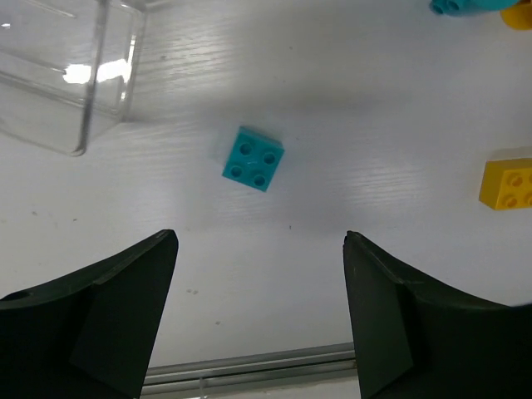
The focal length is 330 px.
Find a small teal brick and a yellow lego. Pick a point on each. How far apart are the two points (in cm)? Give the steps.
Small teal brick: at (255, 155), depth ≈ 20.6 cm
Yellow lego: at (507, 182), depth ≈ 22.3 cm
Gap in the image plane ≈ 17.4 cm
Depth gap = 22.3 − 20.6 = 1.7 cm
Straight-line distance = √(gap in the image plane² + depth gap²) = √(17.4² + 1.7²) = 17.5 cm
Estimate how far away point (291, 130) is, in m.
0.220
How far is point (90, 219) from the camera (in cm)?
23.9
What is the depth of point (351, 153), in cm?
22.8
